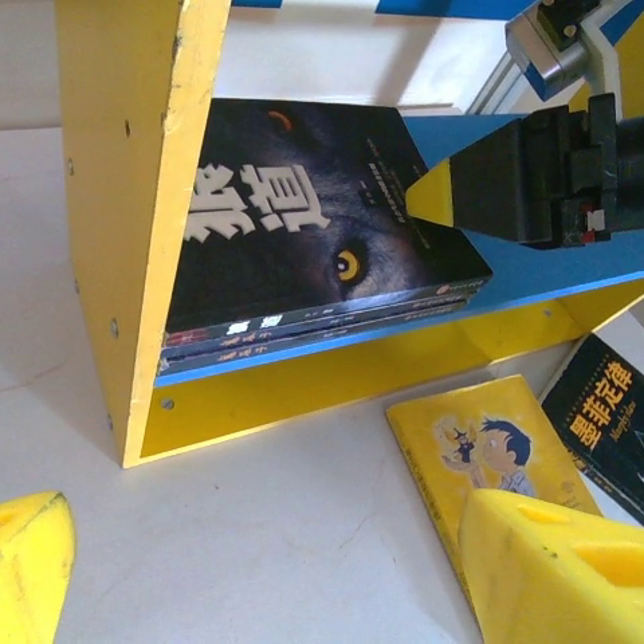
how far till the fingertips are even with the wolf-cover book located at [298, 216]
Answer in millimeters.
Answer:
The axial distance from the jaws to the wolf-cover book located at [298, 216] is 228 mm.
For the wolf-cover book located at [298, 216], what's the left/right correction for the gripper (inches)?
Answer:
For the fingers to line up with the wolf-cover book located at [298, 216], the hand should shift 0.8 in right.
